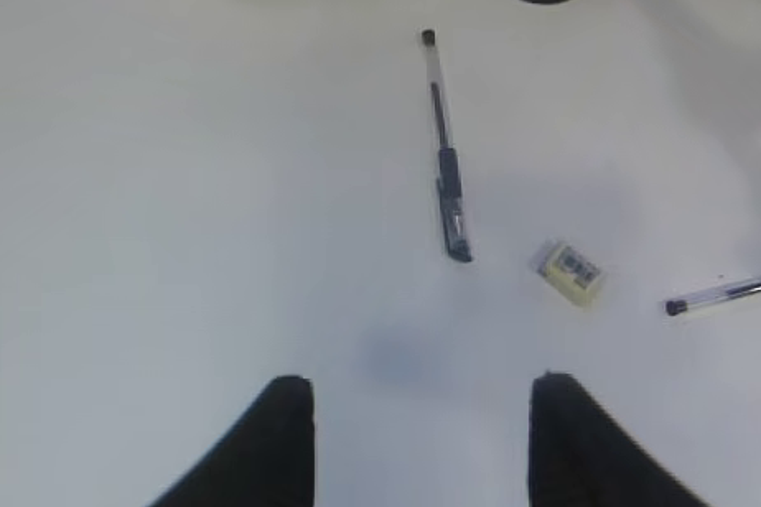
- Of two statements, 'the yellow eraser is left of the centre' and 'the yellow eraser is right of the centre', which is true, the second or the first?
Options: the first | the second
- the second
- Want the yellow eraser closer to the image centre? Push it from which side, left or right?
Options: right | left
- right
